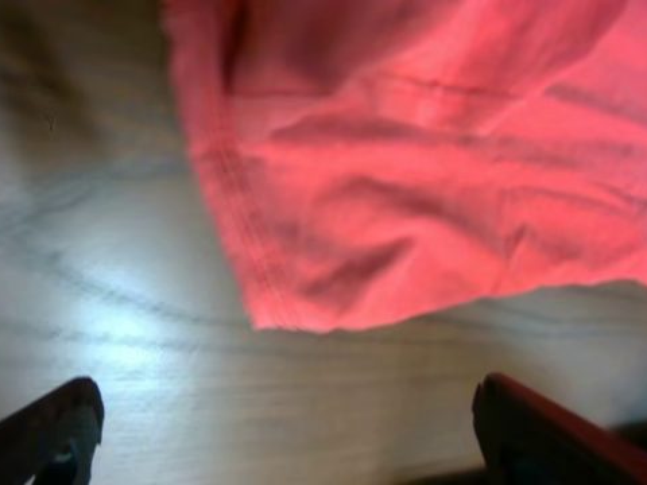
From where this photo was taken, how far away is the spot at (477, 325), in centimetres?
27.0 cm
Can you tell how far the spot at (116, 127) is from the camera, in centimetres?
14.5 cm
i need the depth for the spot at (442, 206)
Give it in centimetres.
21.0 cm
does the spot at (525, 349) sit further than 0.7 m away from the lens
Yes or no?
No
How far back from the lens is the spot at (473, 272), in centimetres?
22.8 cm
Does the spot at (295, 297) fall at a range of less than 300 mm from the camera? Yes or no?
Yes
